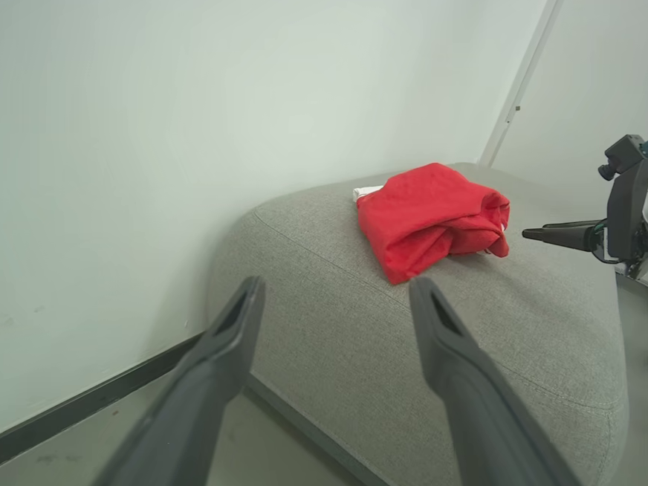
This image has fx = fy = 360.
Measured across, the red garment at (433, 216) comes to 4.8in.
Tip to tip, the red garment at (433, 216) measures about 7.6in.
